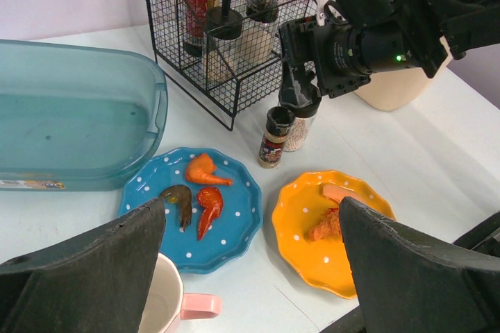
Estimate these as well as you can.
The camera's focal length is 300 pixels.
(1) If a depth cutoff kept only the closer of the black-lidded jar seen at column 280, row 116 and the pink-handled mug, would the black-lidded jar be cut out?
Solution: Yes
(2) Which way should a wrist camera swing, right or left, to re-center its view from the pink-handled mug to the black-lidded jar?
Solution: Right
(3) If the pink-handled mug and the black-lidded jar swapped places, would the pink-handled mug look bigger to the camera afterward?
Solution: No
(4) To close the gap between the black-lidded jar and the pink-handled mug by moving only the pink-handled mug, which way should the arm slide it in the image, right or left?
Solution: Right
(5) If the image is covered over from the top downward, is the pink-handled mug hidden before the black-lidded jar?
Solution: No
